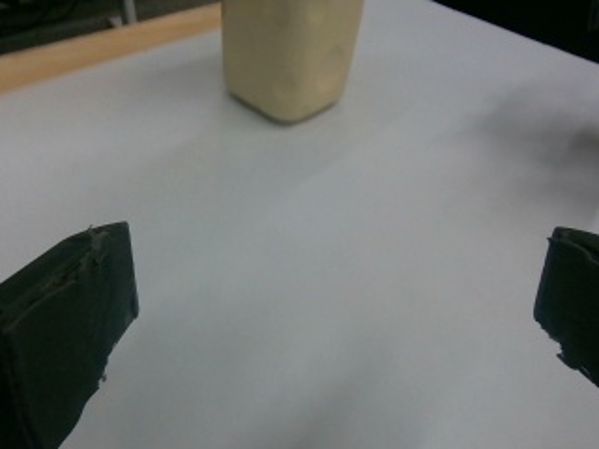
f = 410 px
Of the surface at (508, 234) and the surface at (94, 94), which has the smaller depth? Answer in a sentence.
The surface at (508, 234) is in front.
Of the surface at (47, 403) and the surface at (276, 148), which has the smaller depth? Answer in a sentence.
The surface at (47, 403) is in front.
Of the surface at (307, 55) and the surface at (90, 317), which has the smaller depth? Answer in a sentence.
The surface at (90, 317) is in front.
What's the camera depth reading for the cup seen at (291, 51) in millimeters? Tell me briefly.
265 millimeters or so.
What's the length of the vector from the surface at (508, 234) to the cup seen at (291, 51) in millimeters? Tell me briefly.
About 185 millimeters.
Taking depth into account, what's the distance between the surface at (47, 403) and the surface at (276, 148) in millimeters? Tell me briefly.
About 246 millimeters.
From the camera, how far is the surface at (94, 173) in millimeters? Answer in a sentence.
The camera is 250 millimeters from the surface at (94, 173).
